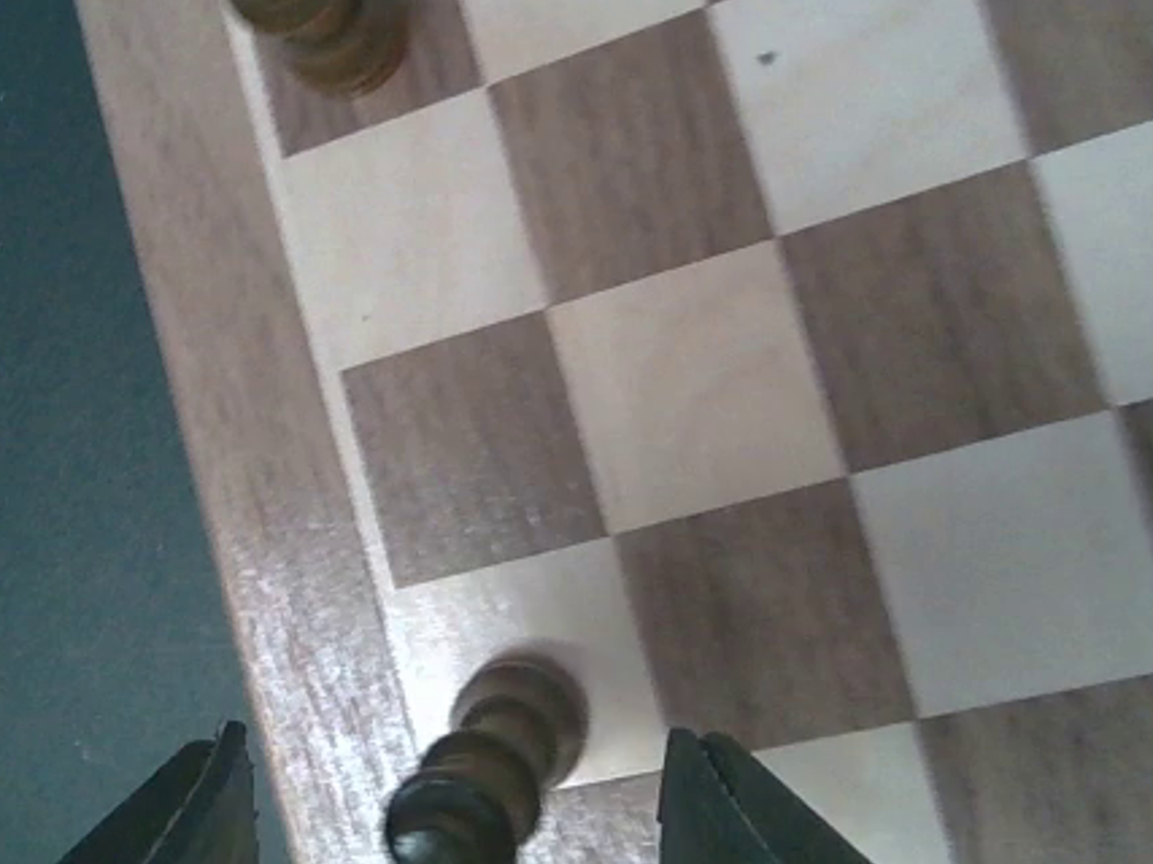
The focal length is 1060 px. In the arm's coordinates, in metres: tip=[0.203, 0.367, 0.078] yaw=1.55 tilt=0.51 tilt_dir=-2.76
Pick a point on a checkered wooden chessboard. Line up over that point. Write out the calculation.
Checkered wooden chessboard: pixel (800, 252)
Spot straight below the gripper: (509, 713)
Offset right in the image ≈ 0.035 m
Offset up in the image ≈ 0.055 m
Image right, in the arm's axes = (cos(yaw), sin(yaw)) = (cos(1.55), sin(1.55)) = (0.021, 1.000)
Image up, in the arm's axes = (-sin(yaw), cos(yaw)) = (-1.000, 0.021)
Move = offset right × image right + offset up × image up = 0.035 × (0.021, 1.000) + 0.055 × (-1.000, 0.021) = (-0.054, 0.036) m
Target = tip + move = (0.203, 0.367) + (-0.054, 0.036) = (0.149, 0.403) m
Length of the move = √((-0.054)² + 0.036²) = 0.065 m
Lined up before moving (within 0.02 m)? 0.065 ≥ 0.02, so no
